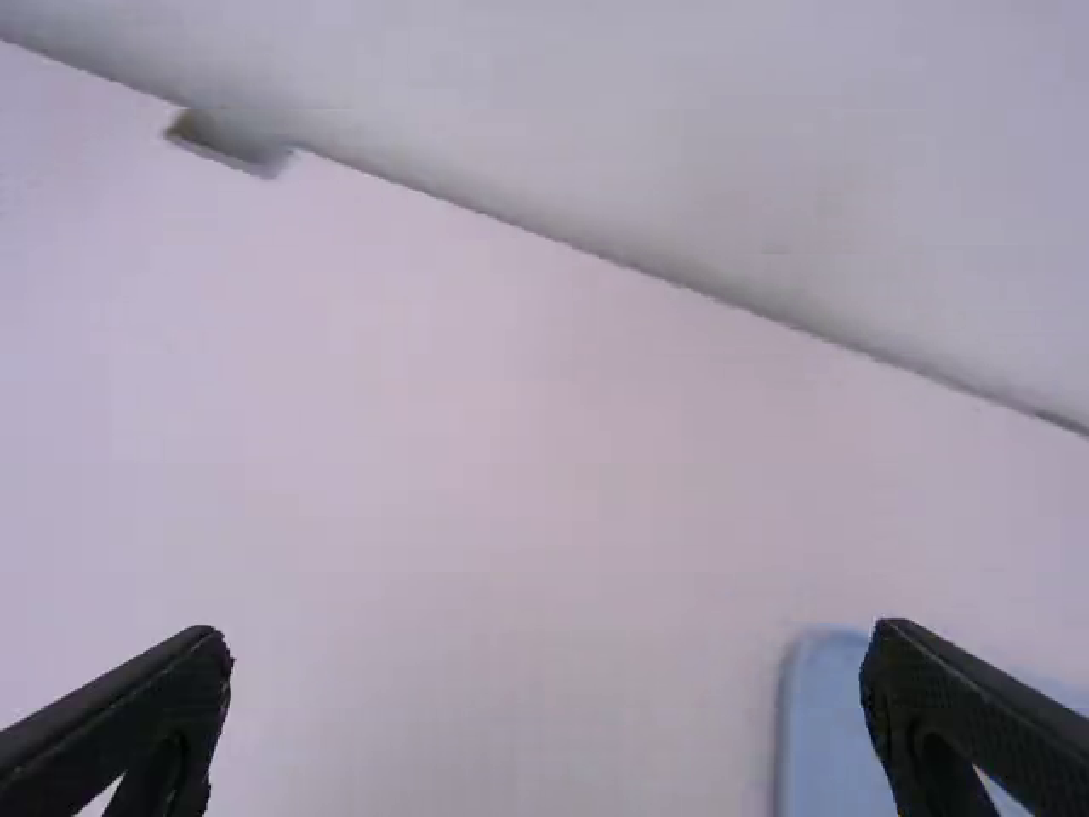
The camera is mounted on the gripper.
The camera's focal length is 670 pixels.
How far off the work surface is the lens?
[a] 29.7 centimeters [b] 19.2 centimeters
[a]
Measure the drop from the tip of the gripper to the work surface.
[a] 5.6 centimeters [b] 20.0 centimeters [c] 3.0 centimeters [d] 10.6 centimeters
[b]
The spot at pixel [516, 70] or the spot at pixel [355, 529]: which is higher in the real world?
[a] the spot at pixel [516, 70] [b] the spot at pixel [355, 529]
[a]
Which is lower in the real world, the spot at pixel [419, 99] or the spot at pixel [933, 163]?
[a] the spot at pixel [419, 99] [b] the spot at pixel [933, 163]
[a]
